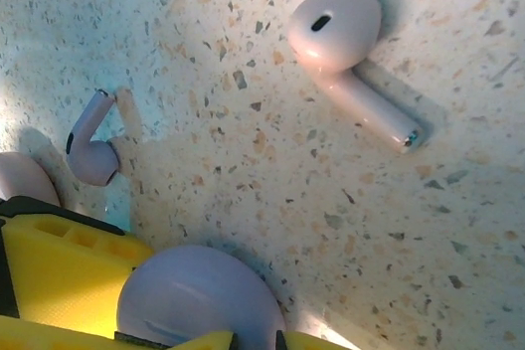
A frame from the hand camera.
If a wiper moved leftward across the whole photo, which would it pass later, the pink earbud @ (344, 37) or the purple earbud @ (93, 151)?
the purple earbud
Which way should a virtual pan shift the view, right or left, so that the purple earbud @ (93, 151) drifts toward the edge?
right
Hooking the pink earbud @ (344, 37) and towing it rightward across the picture would take it which way, away from the centre or toward the centre?
away from the centre
If the two objects were slid sideways until they lined up along the camera's line of sight, which would be blocked from view, the purple earbud @ (93, 151) or the pink earbud @ (344, 37)?
the purple earbud
